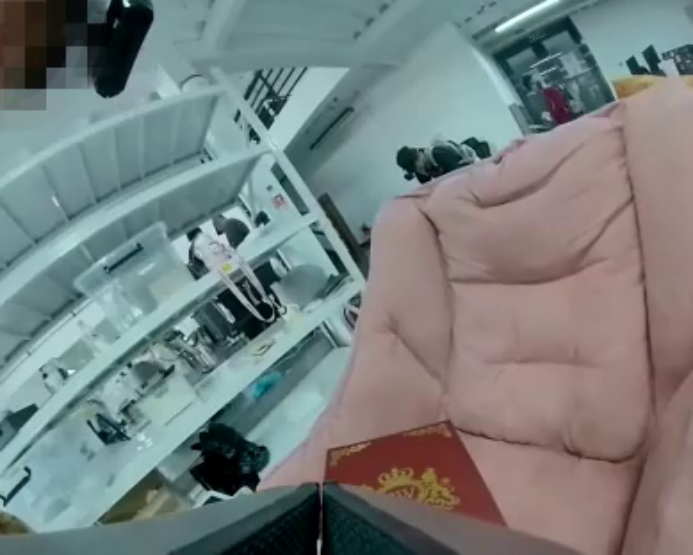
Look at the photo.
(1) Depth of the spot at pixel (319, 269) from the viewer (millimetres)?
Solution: 1570
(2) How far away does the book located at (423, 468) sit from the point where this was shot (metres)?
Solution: 0.252
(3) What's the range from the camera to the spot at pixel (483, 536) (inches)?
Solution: 2.0
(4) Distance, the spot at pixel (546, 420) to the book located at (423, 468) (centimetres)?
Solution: 25.0
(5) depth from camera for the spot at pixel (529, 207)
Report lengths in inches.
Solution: 15.7
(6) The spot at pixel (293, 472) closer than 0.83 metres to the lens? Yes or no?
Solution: yes
